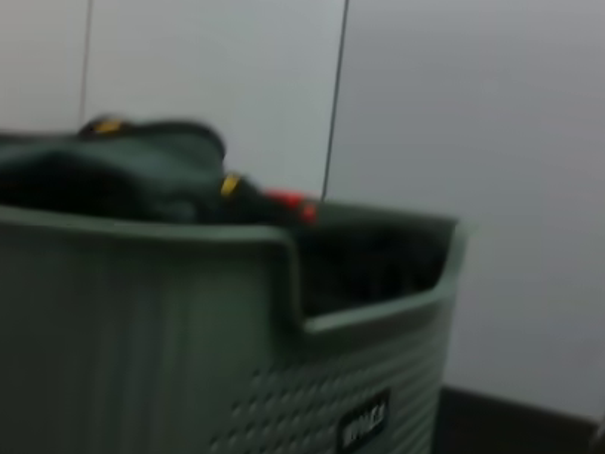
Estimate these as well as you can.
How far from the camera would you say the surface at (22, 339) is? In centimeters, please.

26.7 cm

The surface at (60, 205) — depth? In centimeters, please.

47.4 cm

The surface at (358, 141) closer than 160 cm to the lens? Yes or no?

yes

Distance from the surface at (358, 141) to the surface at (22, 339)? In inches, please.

25.7 in

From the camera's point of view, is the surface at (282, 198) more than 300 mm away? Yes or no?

yes

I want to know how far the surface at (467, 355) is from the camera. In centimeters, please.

86.6 cm

